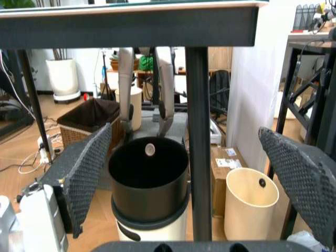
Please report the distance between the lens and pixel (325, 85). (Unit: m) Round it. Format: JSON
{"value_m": 0.58}
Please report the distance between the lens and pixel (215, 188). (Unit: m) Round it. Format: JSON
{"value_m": 0.93}
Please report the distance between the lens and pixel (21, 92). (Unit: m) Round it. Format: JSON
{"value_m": 2.08}
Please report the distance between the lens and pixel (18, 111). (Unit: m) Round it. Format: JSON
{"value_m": 2.00}
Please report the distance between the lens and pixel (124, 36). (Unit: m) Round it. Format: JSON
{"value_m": 0.26}
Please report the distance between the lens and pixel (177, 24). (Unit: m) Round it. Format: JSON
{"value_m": 0.25}
